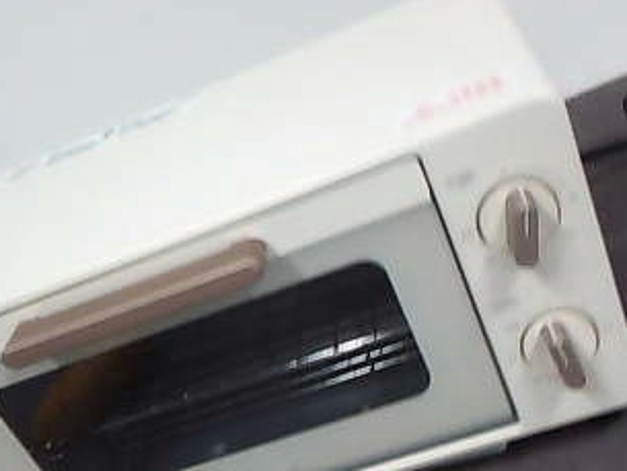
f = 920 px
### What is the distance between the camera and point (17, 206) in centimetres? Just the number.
56.8

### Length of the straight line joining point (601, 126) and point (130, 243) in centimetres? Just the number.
49.1

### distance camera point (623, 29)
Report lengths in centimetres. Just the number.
84.7

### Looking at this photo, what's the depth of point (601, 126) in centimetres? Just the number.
79.8

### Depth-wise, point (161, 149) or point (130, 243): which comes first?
point (130, 243)

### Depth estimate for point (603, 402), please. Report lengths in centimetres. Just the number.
47.3

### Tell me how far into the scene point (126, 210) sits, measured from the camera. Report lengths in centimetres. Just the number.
48.7

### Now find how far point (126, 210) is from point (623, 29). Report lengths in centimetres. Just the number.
54.3

